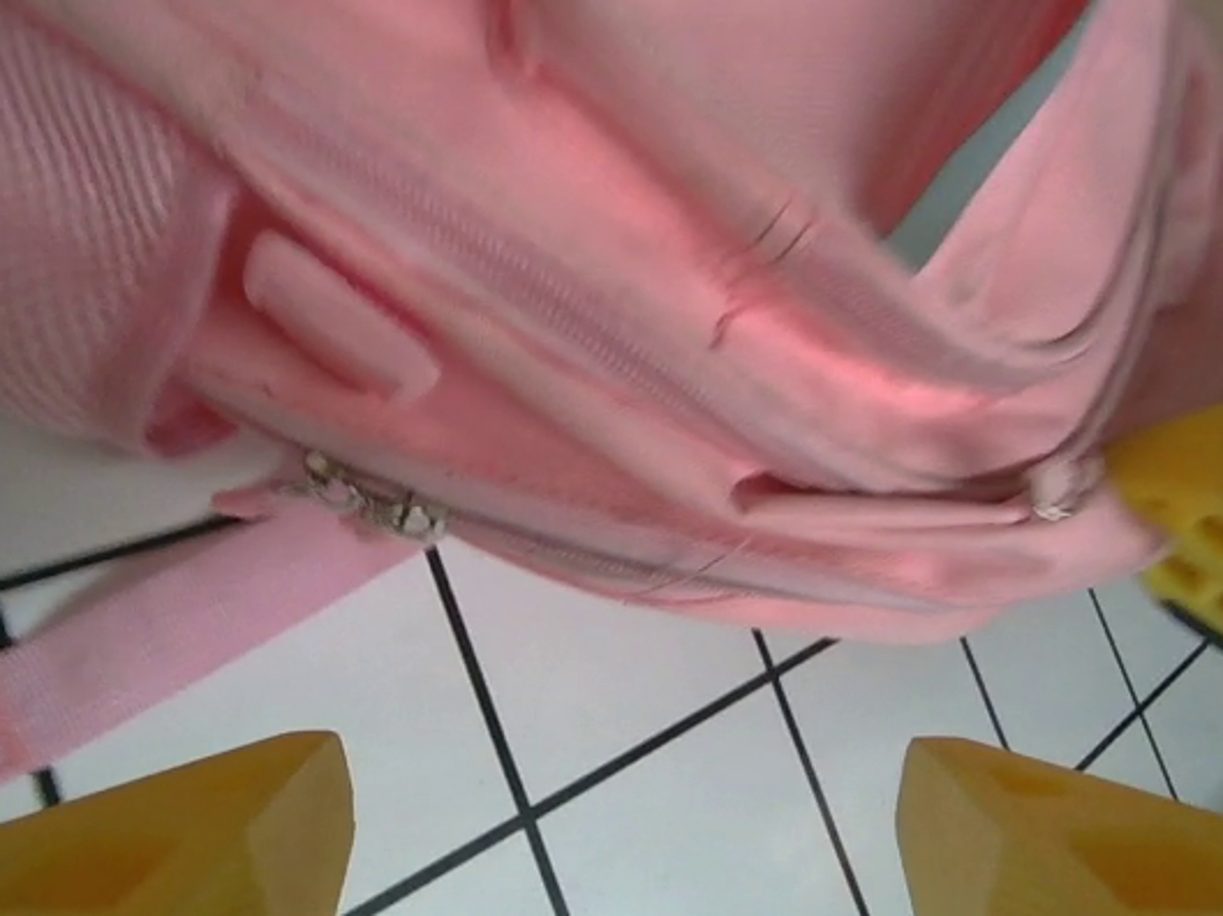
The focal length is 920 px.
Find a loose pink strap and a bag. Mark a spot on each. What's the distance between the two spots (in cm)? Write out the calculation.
Loose pink strap: at (107, 662), depth ≈ 20.0 cm
Bag: at (639, 234), depth ≈ 14.2 cm
Difference in the image plane ≈ 14.1 cm
Depth difference = 20.0 − 14.2 = 5.8 cm
Distance = √(difference in the image plane² + depth difference²) = √(14.1² + 5.8²) = 15.2 cm
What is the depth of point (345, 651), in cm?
23.0
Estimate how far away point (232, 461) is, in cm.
22.6
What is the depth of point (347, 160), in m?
0.12
